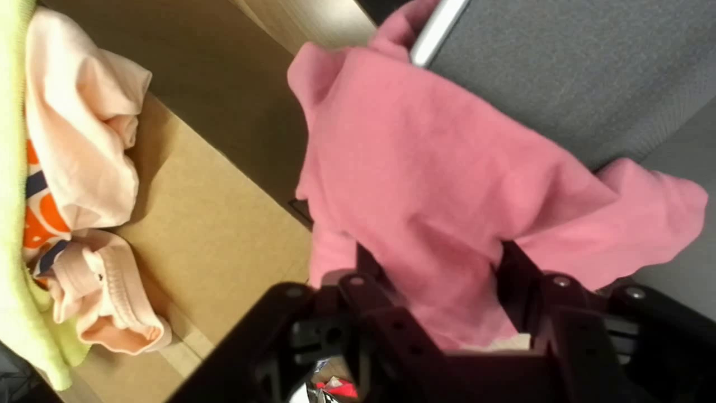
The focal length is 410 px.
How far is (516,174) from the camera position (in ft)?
0.42

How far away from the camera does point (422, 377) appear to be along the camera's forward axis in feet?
0.25

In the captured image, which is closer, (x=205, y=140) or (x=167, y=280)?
(x=205, y=140)

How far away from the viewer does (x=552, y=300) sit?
0.375 ft

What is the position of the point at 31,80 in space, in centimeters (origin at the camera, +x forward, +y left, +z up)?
(26.2, 20.9, 7.9)

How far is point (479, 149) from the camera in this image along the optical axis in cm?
12.8

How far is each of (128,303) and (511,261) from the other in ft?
0.99

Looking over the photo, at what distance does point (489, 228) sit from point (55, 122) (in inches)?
11.06

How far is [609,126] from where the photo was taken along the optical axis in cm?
13.1

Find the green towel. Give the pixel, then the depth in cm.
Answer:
(13, 235), 29.4 cm

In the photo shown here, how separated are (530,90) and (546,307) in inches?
2.50

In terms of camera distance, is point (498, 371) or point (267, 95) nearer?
point (498, 371)

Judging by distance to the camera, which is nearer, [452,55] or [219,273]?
[452,55]

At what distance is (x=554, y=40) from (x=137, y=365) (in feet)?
1.46

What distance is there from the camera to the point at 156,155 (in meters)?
0.30

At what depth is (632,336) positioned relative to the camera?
0.11m

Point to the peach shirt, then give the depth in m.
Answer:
(80,134), 0.269 m

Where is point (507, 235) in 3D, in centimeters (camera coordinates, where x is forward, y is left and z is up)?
(13.7, -5.0, -1.1)

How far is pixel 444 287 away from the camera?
0.14 meters
